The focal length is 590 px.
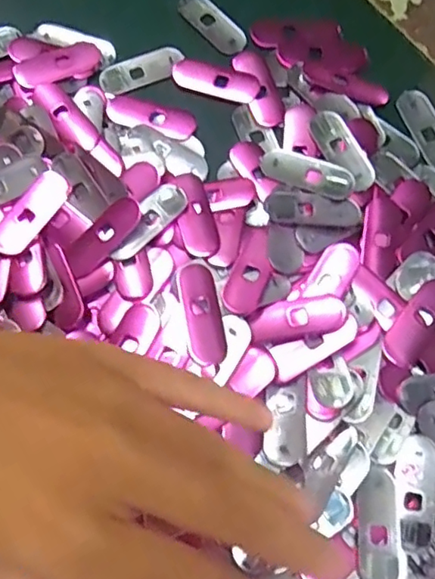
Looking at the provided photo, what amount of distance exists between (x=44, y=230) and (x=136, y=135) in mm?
73

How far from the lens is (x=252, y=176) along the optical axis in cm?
31.5

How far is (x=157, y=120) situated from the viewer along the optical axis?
32.5cm

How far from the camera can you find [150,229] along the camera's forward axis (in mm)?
299

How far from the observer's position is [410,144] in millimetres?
325

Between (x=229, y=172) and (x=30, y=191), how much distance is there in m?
0.10

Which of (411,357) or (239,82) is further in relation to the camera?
(239,82)

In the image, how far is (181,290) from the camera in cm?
28.5

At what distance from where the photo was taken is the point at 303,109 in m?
0.33

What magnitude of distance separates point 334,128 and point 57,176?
0.493ft

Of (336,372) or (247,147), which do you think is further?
(247,147)

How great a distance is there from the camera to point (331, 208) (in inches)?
11.97

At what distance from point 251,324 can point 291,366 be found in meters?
0.03

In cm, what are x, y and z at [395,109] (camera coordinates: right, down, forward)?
(9.9, -10.0, 32.9)

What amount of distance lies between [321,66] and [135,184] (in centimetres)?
12.9

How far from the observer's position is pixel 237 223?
0.30m

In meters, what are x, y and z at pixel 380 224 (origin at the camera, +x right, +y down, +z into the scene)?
(0.084, -0.033, 0.304)

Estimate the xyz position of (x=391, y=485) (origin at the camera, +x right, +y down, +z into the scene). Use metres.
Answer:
(0.078, 0.088, 0.267)

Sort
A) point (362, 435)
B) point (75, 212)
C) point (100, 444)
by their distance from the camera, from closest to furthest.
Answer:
1. point (100, 444)
2. point (362, 435)
3. point (75, 212)

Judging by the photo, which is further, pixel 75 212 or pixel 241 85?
pixel 241 85

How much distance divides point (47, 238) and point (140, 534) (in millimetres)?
174

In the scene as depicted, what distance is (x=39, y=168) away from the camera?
30.4 centimetres

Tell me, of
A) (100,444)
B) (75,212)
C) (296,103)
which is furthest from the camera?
(296,103)
